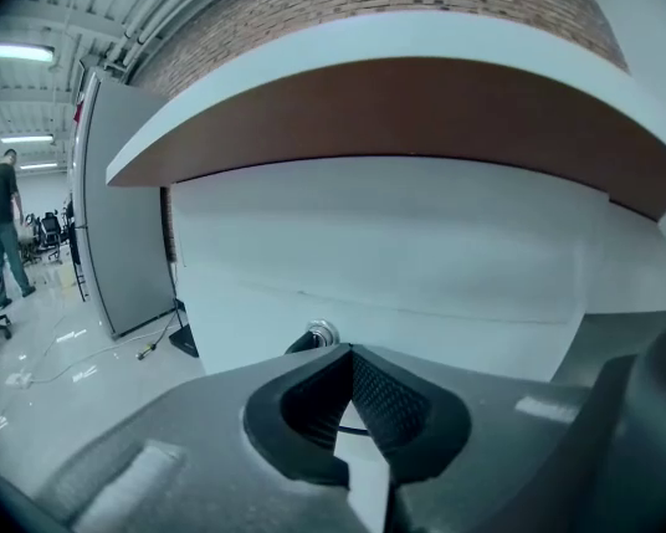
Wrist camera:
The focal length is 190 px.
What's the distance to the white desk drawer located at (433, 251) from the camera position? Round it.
9 centimeters
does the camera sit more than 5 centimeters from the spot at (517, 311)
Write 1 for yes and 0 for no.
1
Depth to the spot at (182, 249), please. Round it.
15 centimeters
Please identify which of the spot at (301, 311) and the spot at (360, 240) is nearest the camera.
The spot at (360, 240)
